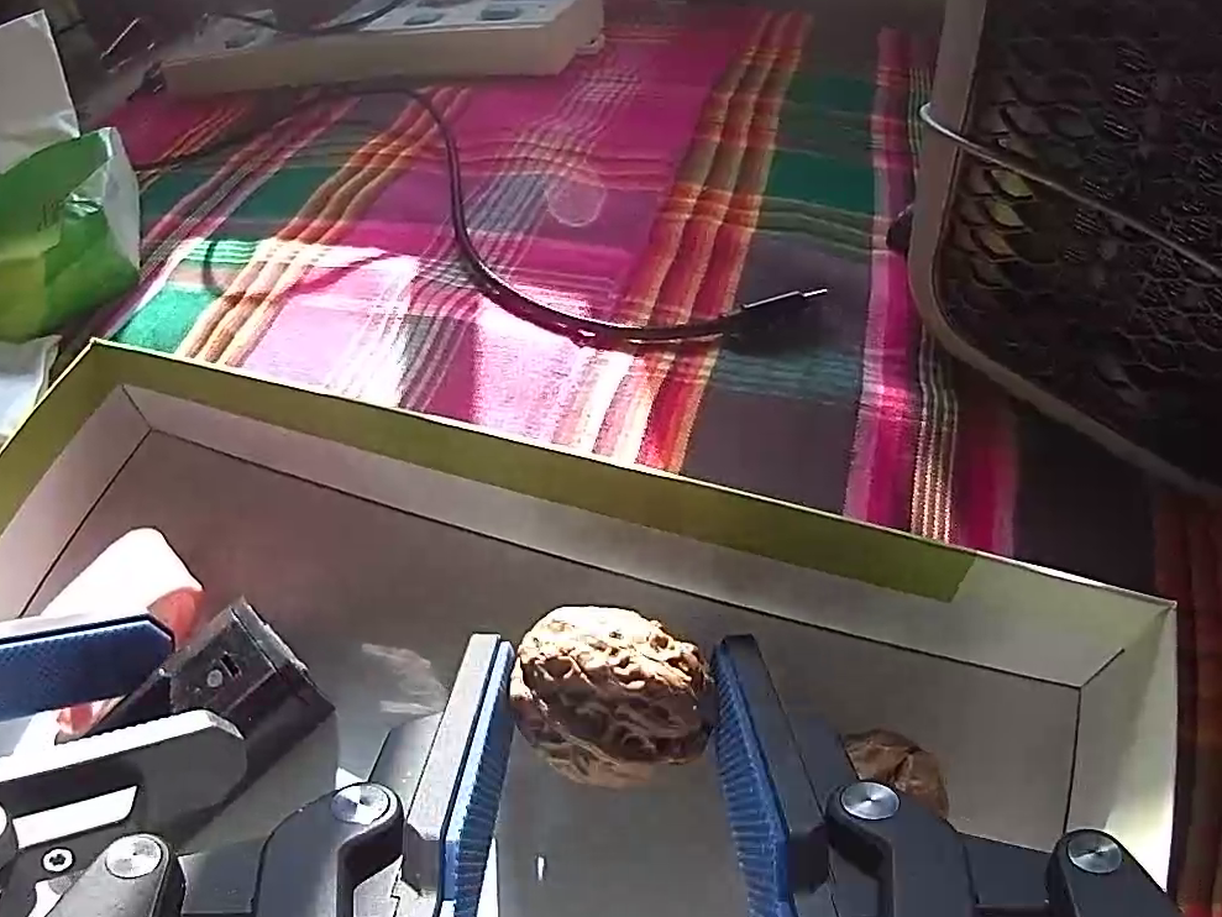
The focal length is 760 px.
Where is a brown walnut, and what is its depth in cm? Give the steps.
Position in the image: (611, 696)
Opposite edges: (608, 785), (615, 607)
Apparent size = √((615 − 608)² + (785 − 607)²) = 178 px
Actual size ≈ 2.7 cm
Distance = focal length × actual size ÷ apparent size = 760 × 2.7 ÷ 178 = 11.5 cm
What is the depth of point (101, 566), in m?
0.134
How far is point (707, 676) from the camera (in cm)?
11.1
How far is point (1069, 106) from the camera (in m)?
0.111
